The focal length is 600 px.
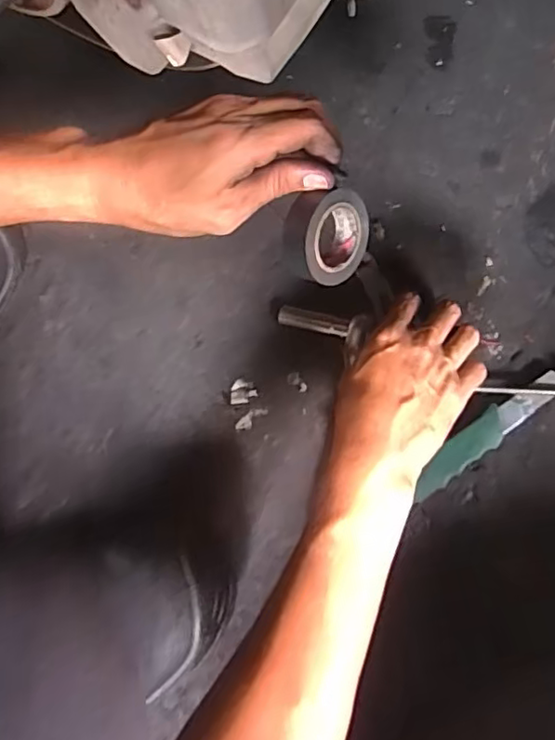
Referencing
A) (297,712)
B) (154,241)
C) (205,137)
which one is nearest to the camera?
(205,137)

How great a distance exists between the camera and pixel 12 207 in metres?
0.32

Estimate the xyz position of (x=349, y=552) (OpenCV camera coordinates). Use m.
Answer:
(0.045, 0.098, 0.389)

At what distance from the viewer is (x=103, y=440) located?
1.906 ft

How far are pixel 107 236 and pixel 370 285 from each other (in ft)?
0.83

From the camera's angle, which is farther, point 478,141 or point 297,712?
point 478,141

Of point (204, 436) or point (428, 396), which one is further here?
point (204, 436)

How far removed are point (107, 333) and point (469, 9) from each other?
19.32 inches

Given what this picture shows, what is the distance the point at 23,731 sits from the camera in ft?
0.51

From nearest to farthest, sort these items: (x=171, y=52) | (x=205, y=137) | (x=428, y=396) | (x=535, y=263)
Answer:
1. (x=171, y=52)
2. (x=205, y=137)
3. (x=428, y=396)
4. (x=535, y=263)

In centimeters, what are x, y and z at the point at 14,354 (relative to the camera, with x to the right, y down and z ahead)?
(-23.4, -2.5, 60.4)

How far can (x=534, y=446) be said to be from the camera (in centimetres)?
50.6

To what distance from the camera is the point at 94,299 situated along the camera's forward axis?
0.59 metres

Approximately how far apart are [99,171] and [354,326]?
10.43 inches

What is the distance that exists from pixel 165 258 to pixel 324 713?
36.9cm

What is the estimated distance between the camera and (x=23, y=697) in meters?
0.16

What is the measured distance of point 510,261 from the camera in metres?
0.52

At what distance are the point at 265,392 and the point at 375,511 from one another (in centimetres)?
18.4

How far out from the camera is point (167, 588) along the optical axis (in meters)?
0.49

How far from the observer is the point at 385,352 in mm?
437

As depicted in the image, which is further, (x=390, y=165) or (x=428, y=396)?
(x=390, y=165)

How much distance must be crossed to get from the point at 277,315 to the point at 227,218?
227 millimetres

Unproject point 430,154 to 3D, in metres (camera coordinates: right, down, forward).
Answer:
(0.149, -0.208, 0.539)
